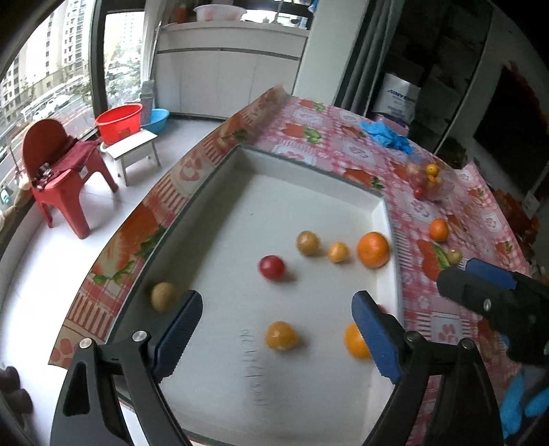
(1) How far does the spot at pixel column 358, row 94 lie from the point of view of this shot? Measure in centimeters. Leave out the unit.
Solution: 103
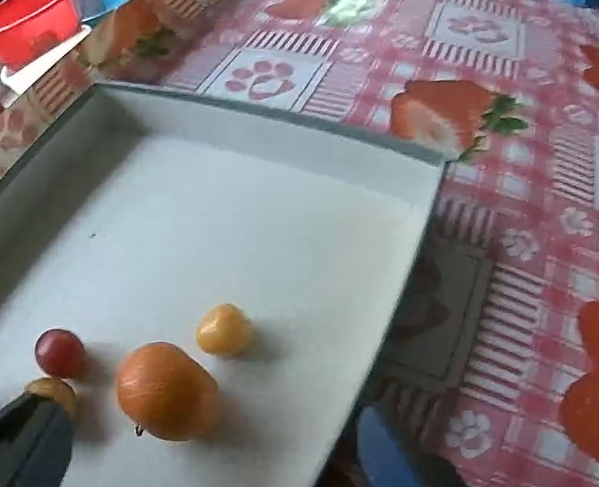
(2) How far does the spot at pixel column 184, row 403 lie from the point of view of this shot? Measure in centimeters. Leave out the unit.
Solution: 15
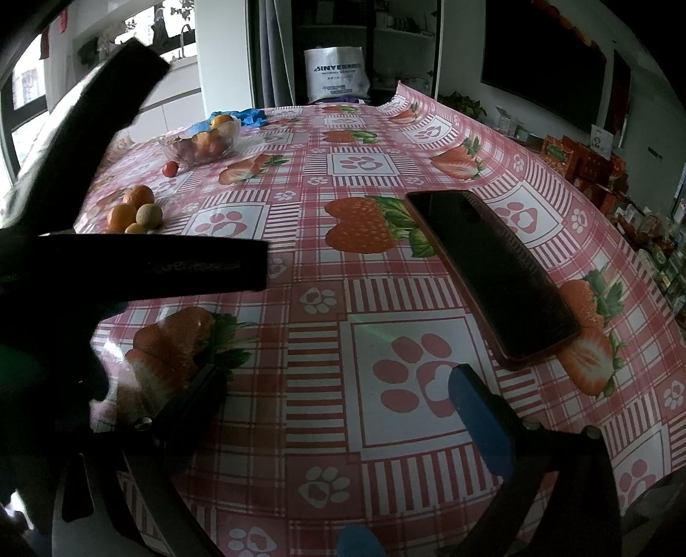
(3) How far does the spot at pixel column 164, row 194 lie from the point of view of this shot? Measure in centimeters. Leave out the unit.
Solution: 25
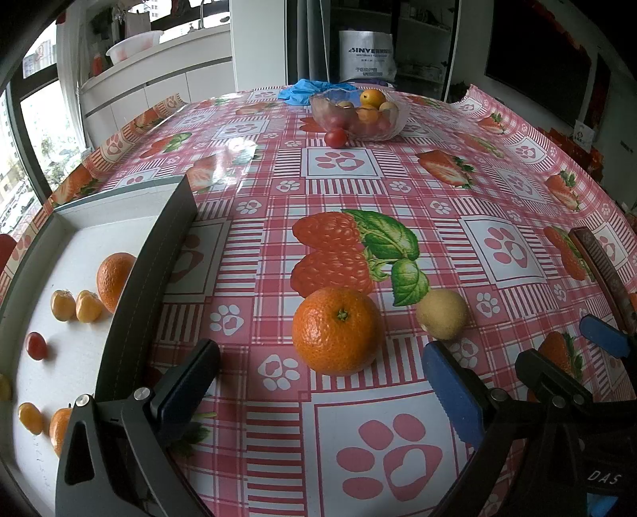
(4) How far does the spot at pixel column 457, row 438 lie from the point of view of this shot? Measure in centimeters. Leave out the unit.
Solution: 8
